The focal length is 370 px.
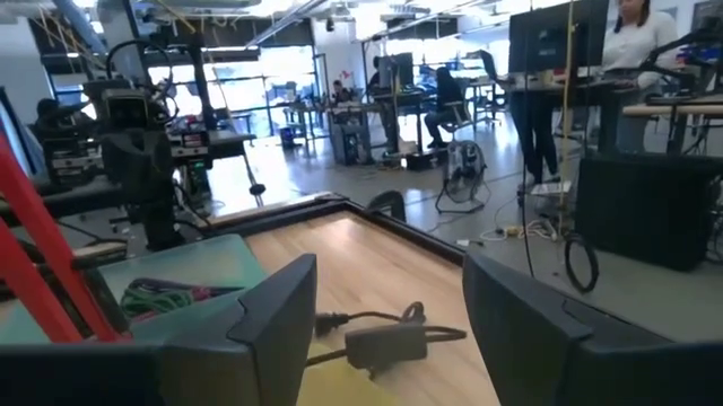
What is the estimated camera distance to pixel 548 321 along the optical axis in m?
0.07

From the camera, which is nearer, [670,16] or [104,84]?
[104,84]

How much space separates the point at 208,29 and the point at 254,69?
75.0 centimetres

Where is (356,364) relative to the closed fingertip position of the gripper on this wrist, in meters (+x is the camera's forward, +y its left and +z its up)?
(0.154, 0.012, -0.097)

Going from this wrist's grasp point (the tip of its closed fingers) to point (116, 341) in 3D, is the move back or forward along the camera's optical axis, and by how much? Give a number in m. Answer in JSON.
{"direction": "forward", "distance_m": 0.148}

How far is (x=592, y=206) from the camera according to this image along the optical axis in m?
2.25

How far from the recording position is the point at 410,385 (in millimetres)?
320

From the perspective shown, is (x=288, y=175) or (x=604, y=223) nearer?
(x=604, y=223)

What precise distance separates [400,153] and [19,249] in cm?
467.9

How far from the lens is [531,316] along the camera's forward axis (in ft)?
0.24

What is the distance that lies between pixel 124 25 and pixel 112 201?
0.53 metres

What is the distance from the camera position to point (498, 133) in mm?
5225

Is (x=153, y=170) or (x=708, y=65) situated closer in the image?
(x=153, y=170)

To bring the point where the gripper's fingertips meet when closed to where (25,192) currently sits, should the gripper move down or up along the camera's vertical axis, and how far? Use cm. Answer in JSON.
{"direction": "up", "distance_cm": 2.6}

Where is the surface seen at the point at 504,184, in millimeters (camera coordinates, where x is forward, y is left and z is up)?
(3753, -1501, 216)

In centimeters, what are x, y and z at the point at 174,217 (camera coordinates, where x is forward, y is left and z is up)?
(65.7, 33.1, -2.1)

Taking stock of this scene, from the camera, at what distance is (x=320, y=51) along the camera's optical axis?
5.07 metres

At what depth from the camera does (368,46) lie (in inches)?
204.35

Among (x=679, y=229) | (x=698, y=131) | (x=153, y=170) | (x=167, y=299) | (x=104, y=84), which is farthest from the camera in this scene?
(x=698, y=131)

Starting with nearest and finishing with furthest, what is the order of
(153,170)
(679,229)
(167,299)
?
(167,299)
(153,170)
(679,229)

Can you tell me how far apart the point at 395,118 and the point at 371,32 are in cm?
150.3

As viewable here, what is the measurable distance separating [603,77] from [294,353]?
3013 millimetres

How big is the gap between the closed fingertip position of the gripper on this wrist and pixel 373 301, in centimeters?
35.8

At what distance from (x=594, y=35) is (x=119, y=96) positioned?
105.88 inches

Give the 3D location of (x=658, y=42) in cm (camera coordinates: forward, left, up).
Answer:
(243.5, -201.6, 109.9)

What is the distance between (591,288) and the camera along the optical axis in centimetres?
182.3

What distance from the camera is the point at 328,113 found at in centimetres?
508.8
